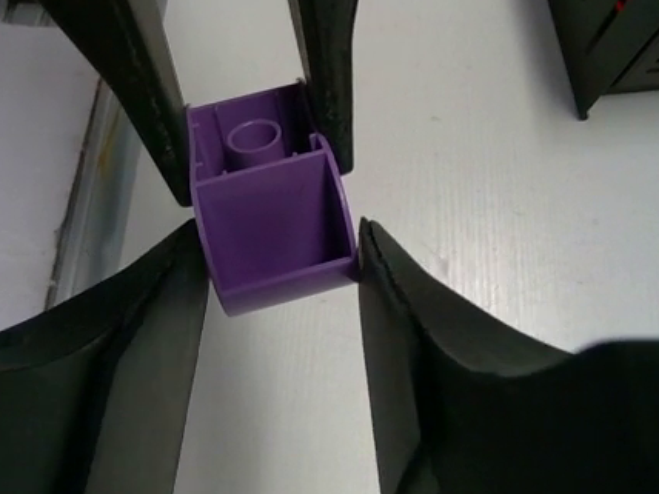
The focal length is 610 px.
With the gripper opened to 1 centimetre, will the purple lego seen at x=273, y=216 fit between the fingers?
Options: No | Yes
No
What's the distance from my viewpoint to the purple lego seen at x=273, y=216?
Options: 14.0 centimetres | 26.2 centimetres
14.0 centimetres
